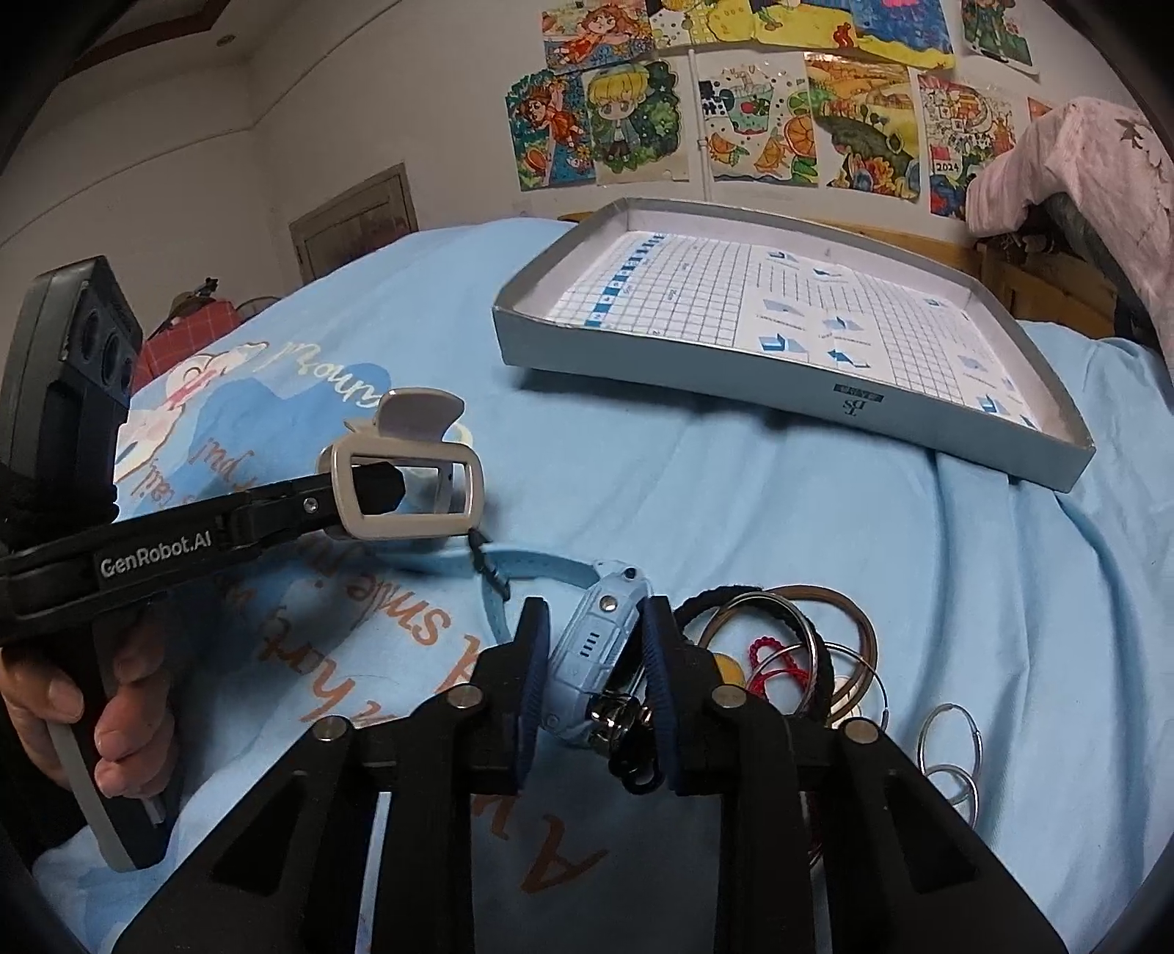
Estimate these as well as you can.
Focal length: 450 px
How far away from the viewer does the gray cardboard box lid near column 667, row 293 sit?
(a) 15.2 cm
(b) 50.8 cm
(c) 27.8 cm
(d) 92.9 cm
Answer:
c
